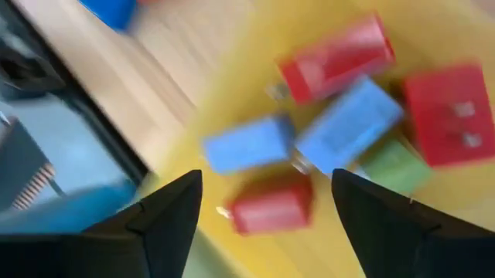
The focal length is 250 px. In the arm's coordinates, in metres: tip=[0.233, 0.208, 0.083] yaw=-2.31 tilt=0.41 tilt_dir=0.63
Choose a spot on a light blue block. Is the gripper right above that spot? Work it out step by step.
Light blue block: at (363, 114)
Spot straight below the gripper: (295, 147)
Gap right in the picture ≈ 0.036 m
Gap up in the picture ≈ 0.023 m
Picture right, in the arm's axes = (cos(yaw), sin(yaw)) = (cos(-2.31), sin(-2.31)) = (-0.674, -0.739)
Picture up, in the arm's axes = (-sin(yaw), cos(yaw)) = (0.739, -0.674)
Move = gap right × picture right + gap up × picture up = 0.036 × (-0.674, -0.739) + 0.023 × (0.739, -0.674) = (-0.007, -0.042) m
Goal = tip + move = (0.233, 0.208) + (-0.007, -0.042) = (0.226, 0.166) m
Length of the move = √((-0.007)² + (-0.042)²) = 0.043 m
Lined up (within 0.02 m)? 0.043 ≥ 0.02, so no
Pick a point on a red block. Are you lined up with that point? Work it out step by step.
Red block: at (354, 54)
Spot straight below the gripper: (295, 147)
Gap right in the picture ≈ 0.028 m
Gap up in the picture ≈ 0.054 m
Picture right, in the arm's axes = (cos(yaw), sin(yaw)) = (cos(-2.31), sin(-2.31)) = (-0.674, -0.739)
Picture up, in the arm's axes = (-sin(yaw), cos(yaw)) = (0.739, -0.674)
Move = gap right × picture right + gap up × picture up = 0.028 × (-0.674, -0.739) + 0.054 × (0.739, -0.674) = (0.021, -0.057) m
Goal = tip + move = (0.233, 0.208) + (0.021, -0.057) = (0.254, 0.151) m
Length of the move = √(0.021² + (-0.057)²) = 0.061 m
Lined up (within 0.02 m)? 0.061 ≥ 0.02, so no
